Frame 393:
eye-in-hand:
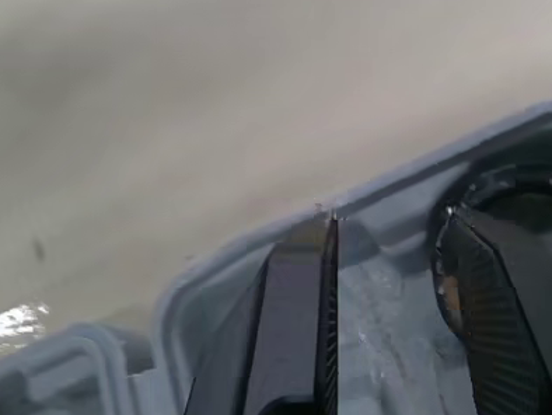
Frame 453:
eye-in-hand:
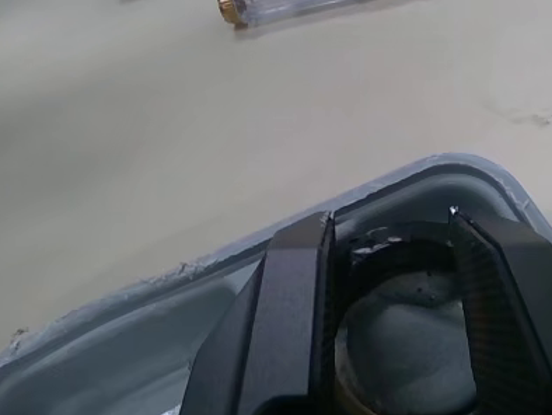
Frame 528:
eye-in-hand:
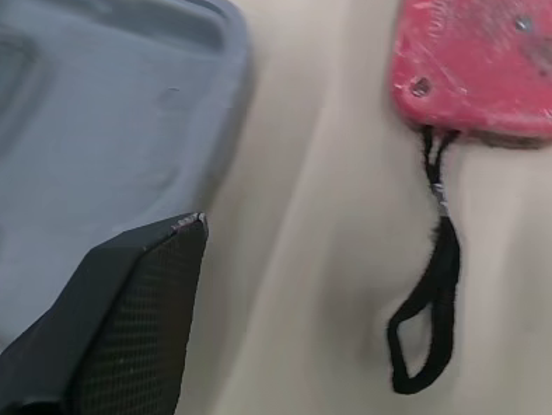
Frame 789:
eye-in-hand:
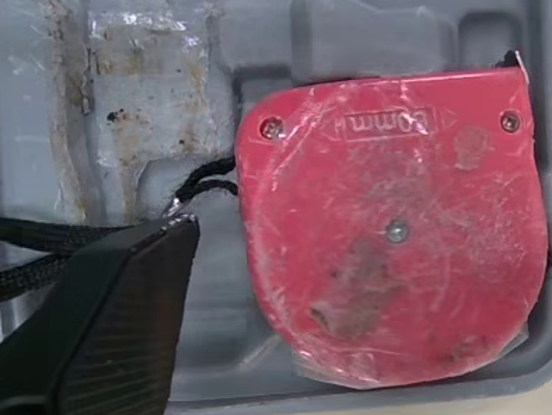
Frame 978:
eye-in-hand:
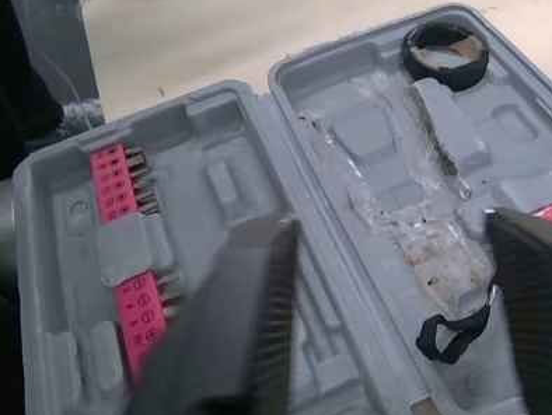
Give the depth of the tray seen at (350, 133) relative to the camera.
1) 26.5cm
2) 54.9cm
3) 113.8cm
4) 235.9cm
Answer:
1)
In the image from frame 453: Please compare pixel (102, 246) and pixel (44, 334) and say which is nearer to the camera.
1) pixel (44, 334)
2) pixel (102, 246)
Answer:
1)
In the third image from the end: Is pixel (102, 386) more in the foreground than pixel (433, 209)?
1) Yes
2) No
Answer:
1)
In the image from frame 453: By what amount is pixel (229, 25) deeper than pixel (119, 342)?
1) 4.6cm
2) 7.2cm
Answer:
2)
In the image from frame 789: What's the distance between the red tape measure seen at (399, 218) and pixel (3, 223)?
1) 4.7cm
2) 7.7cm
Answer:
2)
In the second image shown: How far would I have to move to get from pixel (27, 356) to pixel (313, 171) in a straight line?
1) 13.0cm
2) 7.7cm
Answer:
2)
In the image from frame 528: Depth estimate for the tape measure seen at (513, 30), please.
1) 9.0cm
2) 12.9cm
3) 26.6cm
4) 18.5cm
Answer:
2)
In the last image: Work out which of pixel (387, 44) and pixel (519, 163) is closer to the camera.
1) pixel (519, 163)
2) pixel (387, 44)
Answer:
1)
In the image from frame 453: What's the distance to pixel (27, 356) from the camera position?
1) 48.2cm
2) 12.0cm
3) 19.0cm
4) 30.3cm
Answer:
2)
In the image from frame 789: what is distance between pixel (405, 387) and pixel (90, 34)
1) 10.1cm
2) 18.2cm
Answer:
1)
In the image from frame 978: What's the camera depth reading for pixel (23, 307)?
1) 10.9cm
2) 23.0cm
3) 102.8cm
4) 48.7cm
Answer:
2)
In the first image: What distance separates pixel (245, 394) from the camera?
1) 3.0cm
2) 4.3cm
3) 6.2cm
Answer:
3)
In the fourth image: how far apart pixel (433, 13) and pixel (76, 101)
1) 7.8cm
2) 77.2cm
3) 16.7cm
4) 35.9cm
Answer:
1)
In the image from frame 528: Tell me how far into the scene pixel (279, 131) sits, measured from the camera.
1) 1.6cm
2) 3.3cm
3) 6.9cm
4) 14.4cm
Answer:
4)
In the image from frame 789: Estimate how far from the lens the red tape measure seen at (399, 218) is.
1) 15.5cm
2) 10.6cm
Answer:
2)
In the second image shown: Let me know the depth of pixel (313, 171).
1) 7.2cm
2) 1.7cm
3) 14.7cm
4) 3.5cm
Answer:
3)
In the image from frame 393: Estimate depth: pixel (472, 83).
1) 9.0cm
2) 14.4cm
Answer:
2)
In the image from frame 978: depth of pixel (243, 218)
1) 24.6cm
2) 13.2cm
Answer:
1)
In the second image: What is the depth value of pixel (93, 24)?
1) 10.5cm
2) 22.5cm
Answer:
2)
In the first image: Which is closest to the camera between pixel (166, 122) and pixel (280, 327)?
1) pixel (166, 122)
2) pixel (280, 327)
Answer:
2)
